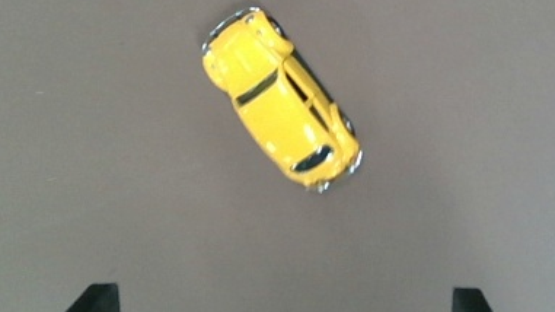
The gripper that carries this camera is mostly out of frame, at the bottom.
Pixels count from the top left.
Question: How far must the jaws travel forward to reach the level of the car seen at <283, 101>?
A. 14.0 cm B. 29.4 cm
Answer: A.

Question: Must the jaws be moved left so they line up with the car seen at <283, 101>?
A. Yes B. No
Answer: A.

